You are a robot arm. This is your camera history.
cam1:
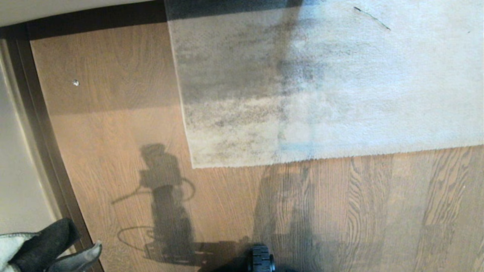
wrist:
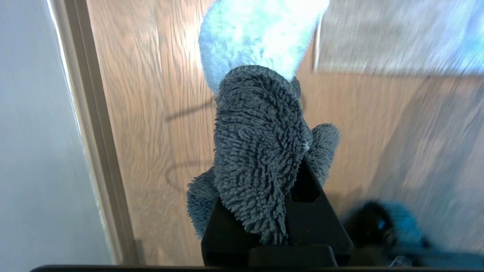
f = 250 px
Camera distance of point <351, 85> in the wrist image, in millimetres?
480 mm
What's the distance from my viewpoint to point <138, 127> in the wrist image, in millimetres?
505 mm
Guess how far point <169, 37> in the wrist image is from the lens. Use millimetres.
441 mm
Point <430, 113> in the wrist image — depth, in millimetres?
502 mm
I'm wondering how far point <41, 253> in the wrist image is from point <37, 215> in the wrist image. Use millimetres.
60 mm
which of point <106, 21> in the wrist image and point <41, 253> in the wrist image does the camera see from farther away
point <106, 21> in the wrist image
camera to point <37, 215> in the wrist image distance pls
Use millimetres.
348 mm
